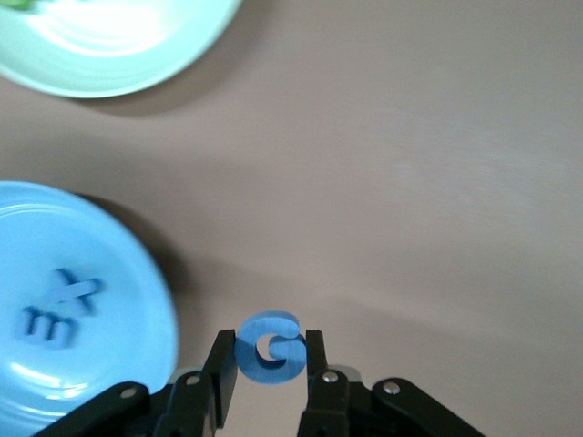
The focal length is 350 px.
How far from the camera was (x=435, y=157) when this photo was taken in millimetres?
236

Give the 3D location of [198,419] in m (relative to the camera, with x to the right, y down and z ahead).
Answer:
(-0.024, 0.051, 0.089)

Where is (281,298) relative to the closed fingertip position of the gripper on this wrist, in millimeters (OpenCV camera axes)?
(2, -4, 89)

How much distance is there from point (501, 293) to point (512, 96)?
0.14 m

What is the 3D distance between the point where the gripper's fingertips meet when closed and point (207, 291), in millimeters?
102

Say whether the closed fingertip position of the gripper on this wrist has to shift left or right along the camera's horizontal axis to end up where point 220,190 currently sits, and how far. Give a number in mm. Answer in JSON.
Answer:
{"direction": "left", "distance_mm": 39}

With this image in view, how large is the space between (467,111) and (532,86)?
0.146 feet

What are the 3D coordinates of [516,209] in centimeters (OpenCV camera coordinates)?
(15.4, -0.7, 24.2)

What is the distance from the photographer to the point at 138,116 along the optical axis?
0.23 meters

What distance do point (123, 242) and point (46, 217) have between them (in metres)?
0.06

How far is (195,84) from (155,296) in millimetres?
147

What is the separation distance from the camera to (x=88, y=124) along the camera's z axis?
235 millimetres

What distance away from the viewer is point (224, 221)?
24.4cm

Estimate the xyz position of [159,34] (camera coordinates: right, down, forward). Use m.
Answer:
(-0.084, -0.117, 0.221)

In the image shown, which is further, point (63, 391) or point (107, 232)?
point (63, 391)

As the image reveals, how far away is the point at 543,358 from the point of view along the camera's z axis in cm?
26.0

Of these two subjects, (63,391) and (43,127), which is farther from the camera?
(63,391)

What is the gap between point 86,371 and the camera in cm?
26.4

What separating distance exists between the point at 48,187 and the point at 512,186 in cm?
30.8

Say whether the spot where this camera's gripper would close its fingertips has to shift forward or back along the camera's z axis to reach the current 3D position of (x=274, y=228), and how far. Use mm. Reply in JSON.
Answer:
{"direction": "forward", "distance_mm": 80}

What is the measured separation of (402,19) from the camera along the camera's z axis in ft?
0.72

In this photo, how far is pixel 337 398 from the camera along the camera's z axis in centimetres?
10.4

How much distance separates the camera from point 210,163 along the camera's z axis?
0.780 feet

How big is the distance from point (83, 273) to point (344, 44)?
0.24 m
